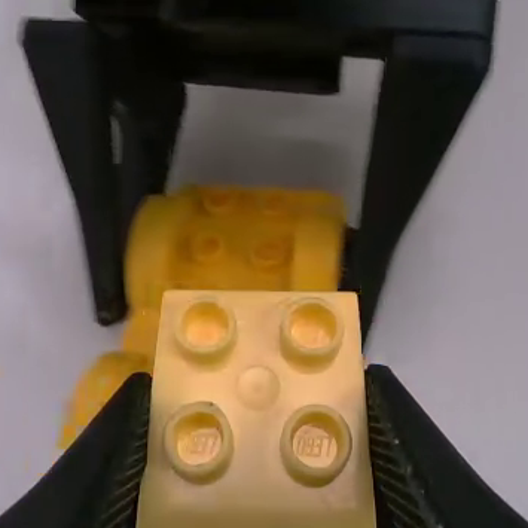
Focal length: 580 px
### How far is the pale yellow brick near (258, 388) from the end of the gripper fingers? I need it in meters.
0.004

